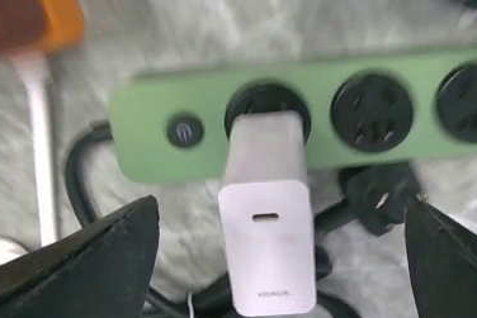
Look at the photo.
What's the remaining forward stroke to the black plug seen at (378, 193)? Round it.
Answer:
approx. 0.05m
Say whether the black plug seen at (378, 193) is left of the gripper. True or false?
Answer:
false
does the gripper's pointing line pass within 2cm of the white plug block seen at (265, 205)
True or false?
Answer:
true
